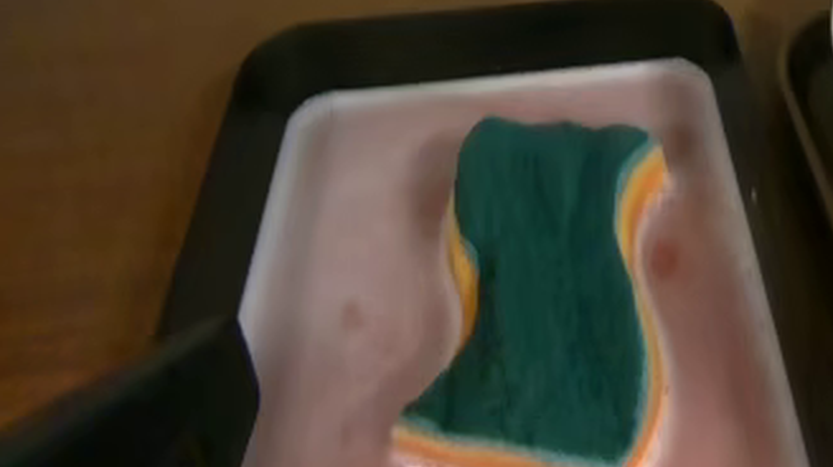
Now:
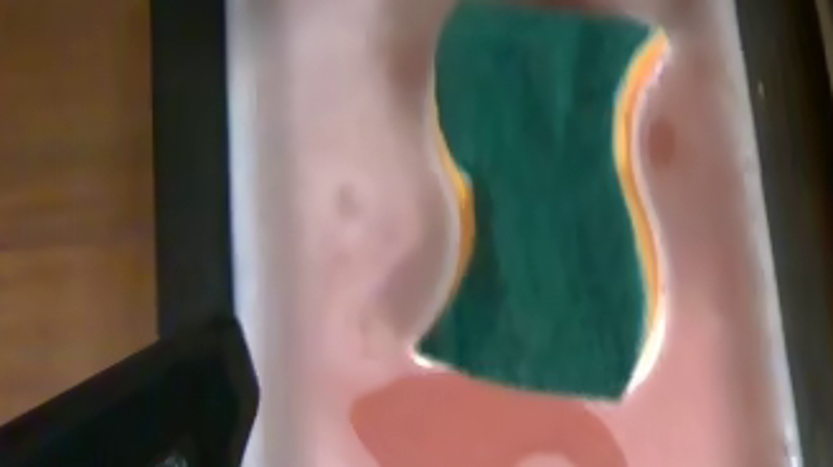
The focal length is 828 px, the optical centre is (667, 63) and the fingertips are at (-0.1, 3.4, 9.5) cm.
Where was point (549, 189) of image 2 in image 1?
[553, 265]
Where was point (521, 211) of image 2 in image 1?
[524, 281]
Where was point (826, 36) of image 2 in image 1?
[813, 167]
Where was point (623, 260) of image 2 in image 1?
[622, 325]
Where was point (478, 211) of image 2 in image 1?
[482, 285]
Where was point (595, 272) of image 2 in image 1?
[594, 341]
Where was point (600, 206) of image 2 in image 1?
[601, 280]
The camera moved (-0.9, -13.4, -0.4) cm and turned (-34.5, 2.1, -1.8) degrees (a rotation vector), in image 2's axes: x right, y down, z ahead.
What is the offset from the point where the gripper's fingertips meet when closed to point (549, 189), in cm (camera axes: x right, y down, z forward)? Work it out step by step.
Match in image 1: (553, 265)
Lens distortion: small
Corrected for the turn = (553, 265) rotated by (34.5, -2.1, 1.8) degrees = (517, -256)
Disparity in y = -256 - 189 = -445 px
Pixels from centre = -256 - 63 = -319 px
Depth = (focal length * move down - pixels from centre * move ahead) / disparity = (828 * (-13.4) - (-319) * (-0.4)) / (-445) = (-11095.2 - 127.6) / (-445) = -11222.8 / (-445) = 25.2 cm
Right of the camera = (x - centre x) * depth / focal length = (549 - 667) * 25.2 / 828 = -3.6 cm
Down from the camera = (y - centre y) * depth / focal length = (189 - 63) * 25.2 / 828 = 3.8 cm
From the fingertips = (right, down, depth) - fingertips = (-3.6, 3.8, 25.2) - (-0.1, 3.4, 9.5) = (-3.5, 0.4, 15.7) cm
Would closing now pinch that exact spot? no
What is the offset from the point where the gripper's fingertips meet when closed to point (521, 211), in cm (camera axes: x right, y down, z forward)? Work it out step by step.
Match in image 1: (524, 281)
Lens distortion: small
Corrected for the turn = (524, 281) rotated by (34.5, -2.1, 1.8) degrees = (488, -240)
Disparity in y = -240 - 211 = -451 px
Pixels from centre = -240 - 63 = -303 px
Depth = (focal length * move down - pixels from centre * move ahead) / disparity = (828 * (-13.4) - (-303) * (-0.4)) / (-451) = (-11095.2 - 121.2) / (-451) = -11216.4 / (-451) = 24.9 cm
Right of the camera = (x - centre x) * depth / focal length = (521 - 667) * 24.9 / 828 = -4.4 cm
Down from the camera = (y - centre y) * depth / focal length = (211 - 63) * 24.9 / 828 = 4.5 cm
From the fingertips = (right, down, depth) - fingertips = (-4.4, 4.5, 24.9) - (-0.1, 3.4, 9.5) = (-4.3, 1.1, 15.4) cm
Would closing now pinch that exact spot? no
